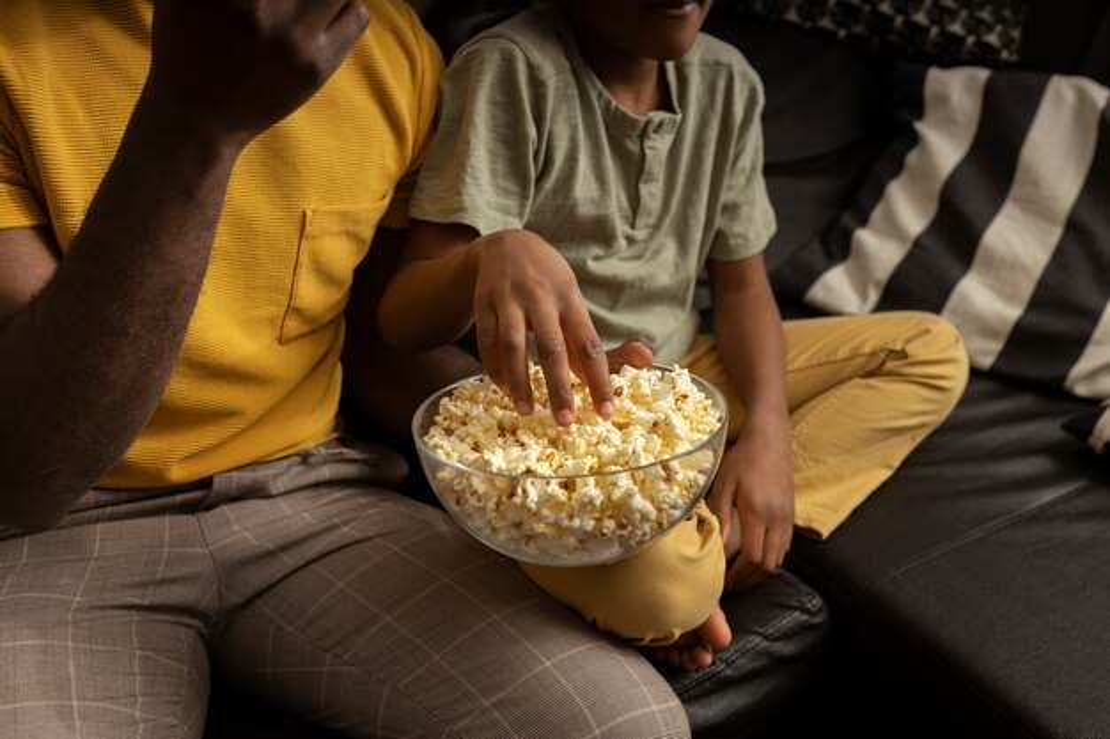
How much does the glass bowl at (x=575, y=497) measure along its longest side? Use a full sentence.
At full length, the glass bowl at (x=575, y=497) measures close to 0.8 ft.
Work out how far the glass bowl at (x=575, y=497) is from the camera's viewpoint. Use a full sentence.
The range from the camera to the glass bowl at (x=575, y=497) is 4.4 ft.
